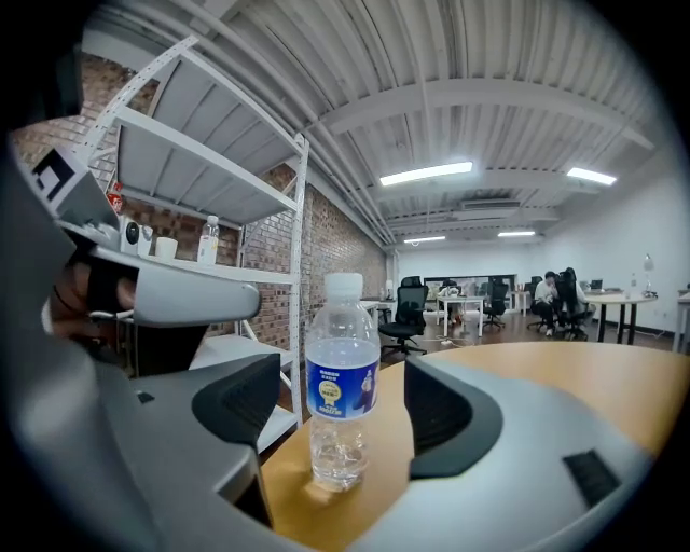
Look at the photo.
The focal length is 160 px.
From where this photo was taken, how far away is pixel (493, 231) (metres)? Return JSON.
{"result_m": 3.311}
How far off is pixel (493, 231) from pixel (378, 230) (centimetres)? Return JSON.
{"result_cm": 311.6}
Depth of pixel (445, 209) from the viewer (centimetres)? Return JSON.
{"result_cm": 311.6}
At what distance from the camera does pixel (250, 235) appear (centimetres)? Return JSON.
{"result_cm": 105.4}
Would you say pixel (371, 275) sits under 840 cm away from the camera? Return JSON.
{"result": true}
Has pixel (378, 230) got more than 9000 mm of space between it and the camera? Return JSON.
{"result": false}
